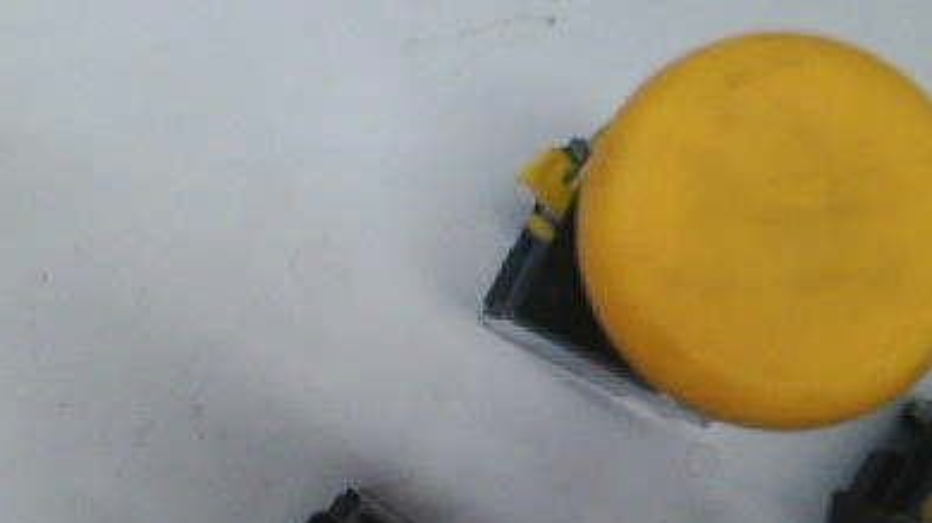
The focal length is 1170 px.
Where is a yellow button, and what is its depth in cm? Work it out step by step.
Position in the image: (785, 213)
Endpoints: (781, 34), (781, 426)
Size in the image = 426 - 34 = 392 px
Real size ≈ 3.8 cm
Distance from the camera = focal length × real size / size in the image = 1170 × 3.8 / 392 = 11.3 cm
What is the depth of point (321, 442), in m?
0.183
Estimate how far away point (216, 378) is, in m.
0.183
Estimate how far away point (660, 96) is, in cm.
11.3
